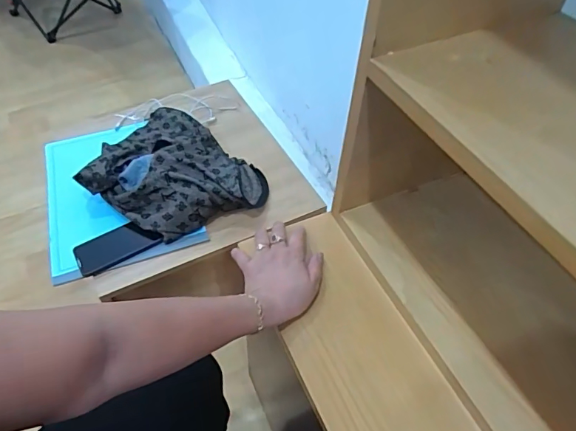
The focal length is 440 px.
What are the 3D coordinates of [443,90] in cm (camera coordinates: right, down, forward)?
(14.2, -11.5, 41.6)

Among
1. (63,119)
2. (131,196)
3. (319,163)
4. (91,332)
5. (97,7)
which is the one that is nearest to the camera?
(91,332)

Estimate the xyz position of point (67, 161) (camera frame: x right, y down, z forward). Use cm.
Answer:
(-52.4, -12.7, 102.0)

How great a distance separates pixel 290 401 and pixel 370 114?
29.09 inches

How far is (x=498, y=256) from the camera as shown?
59.4cm

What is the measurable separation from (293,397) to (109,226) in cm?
55.9

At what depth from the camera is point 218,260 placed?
2.829ft

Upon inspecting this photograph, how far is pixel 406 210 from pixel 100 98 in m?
1.505

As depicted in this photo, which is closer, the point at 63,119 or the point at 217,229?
the point at 217,229

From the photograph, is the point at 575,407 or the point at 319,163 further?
the point at 319,163

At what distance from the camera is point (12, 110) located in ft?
5.413

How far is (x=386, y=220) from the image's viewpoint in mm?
639

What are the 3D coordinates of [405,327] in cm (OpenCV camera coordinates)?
(13.8, 13.2, 52.9)

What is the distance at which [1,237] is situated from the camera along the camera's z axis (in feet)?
4.431

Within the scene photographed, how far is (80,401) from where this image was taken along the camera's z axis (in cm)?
31.5

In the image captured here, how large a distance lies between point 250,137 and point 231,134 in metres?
0.046

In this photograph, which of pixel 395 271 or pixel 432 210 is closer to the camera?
pixel 395 271

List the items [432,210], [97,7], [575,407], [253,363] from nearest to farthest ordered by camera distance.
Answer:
[575,407]
[432,210]
[253,363]
[97,7]

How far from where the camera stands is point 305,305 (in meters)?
0.529

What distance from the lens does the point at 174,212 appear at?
2.705ft

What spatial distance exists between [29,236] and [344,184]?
115.6 centimetres

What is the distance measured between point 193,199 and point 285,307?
0.384 meters

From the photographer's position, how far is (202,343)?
42.5cm
